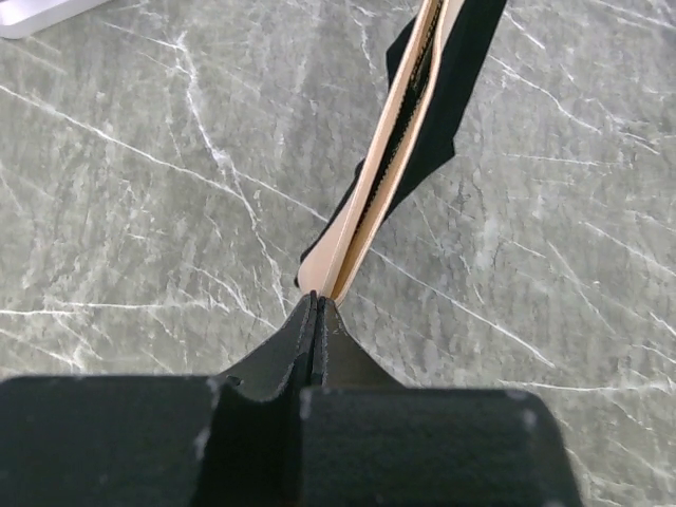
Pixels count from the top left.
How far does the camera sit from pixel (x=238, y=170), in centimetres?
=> About 39.2 centimetres.
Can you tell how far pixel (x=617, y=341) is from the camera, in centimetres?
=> Roughly 34.8 centimetres.
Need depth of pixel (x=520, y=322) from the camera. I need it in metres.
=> Around 0.354 metres.
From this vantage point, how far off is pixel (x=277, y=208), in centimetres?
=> Roughly 38.3 centimetres from the viewpoint.
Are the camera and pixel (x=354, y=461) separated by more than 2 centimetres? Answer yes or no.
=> Yes.
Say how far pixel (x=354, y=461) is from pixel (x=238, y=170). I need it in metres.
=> About 0.387 metres.
